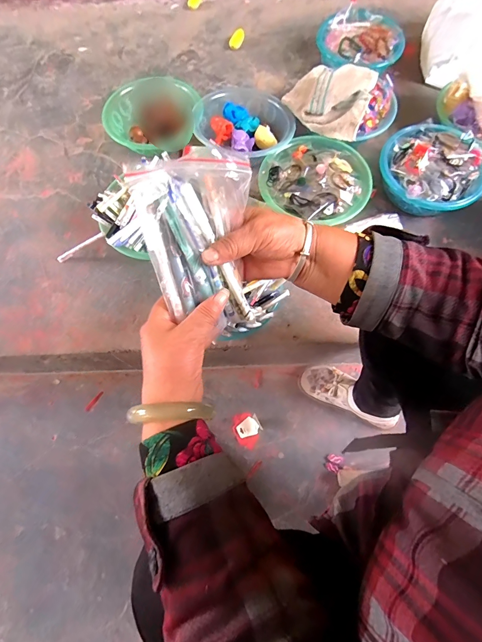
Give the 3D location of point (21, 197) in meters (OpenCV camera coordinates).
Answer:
(-0.543, -0.307, 0.798)

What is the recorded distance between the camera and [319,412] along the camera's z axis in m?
0.79

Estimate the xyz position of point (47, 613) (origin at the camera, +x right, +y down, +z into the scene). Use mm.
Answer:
(-386, 583, 644)

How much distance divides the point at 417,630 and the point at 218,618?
0.394 ft

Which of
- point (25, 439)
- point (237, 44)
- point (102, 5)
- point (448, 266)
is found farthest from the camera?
point (102, 5)

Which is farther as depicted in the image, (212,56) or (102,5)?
(102,5)

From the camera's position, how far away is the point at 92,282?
28.44 inches

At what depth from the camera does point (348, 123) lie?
72.3 centimetres

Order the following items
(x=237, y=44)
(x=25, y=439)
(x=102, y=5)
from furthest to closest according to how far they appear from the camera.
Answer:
(x=102, y=5)
(x=237, y=44)
(x=25, y=439)

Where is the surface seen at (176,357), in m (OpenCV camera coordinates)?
(-0.052, 0.029, 0.262)

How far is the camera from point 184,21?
101.5 cm

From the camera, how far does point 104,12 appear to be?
1052mm

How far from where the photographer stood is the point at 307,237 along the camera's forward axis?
1.031 ft

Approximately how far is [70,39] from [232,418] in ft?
4.13

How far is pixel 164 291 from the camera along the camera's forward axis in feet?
0.97

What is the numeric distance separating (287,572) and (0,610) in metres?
0.77

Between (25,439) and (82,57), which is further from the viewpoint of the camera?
(82,57)

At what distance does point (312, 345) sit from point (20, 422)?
714 mm

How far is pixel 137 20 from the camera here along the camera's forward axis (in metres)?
1.04

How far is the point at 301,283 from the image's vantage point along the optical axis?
0.34 metres

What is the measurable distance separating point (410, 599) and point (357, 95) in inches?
33.76

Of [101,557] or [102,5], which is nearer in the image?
[101,557]

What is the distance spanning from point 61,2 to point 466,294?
1533 millimetres
